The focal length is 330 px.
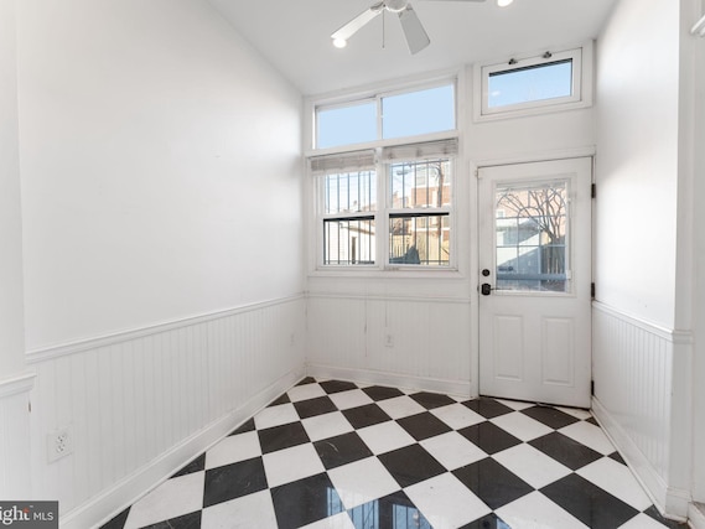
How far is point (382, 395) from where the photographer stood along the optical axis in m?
2.92

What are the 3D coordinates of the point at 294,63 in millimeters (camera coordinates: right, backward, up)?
(-498, -2866, 1749)

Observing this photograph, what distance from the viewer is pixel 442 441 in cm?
217

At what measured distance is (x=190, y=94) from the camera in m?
2.11

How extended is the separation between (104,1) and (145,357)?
70.8 inches

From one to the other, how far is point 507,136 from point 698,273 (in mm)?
1723

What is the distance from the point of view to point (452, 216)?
2.92 meters

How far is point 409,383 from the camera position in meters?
3.06

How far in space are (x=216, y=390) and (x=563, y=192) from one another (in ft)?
10.0

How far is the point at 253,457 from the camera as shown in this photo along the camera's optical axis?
2076 millimetres

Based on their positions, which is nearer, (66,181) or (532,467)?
(66,181)

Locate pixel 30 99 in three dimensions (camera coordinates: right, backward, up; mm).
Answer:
(-1291, -1382, 664)

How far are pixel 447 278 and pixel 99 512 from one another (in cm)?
265

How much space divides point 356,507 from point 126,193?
1.97 metres

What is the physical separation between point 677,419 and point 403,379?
196cm

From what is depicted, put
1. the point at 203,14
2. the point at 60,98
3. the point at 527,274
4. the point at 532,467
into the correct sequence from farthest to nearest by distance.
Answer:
the point at 527,274
the point at 203,14
the point at 532,467
the point at 60,98

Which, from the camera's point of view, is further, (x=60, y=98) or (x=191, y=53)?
(x=191, y=53)

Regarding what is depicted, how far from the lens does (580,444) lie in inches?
81.4

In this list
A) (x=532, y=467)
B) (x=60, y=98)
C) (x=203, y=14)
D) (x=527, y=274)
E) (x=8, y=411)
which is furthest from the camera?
(x=527, y=274)

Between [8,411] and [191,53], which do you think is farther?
[191,53]

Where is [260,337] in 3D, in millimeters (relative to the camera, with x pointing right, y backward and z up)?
(-759, -2772, -611)

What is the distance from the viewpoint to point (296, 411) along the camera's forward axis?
2.67 m

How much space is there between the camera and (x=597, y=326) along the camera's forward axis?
7.81 feet
